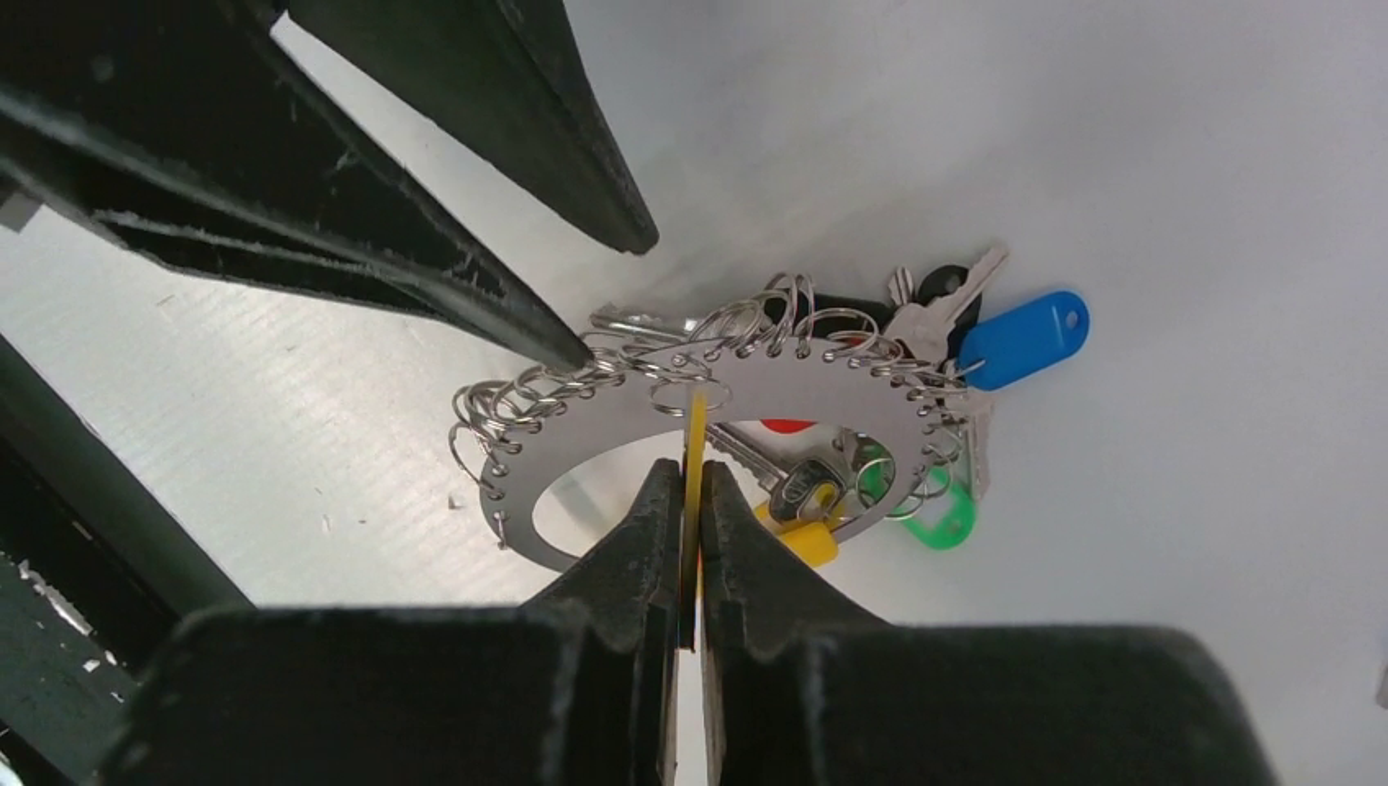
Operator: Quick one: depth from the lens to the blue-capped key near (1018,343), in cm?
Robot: 22.1 cm
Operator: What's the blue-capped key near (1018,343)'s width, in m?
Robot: 0.021 m
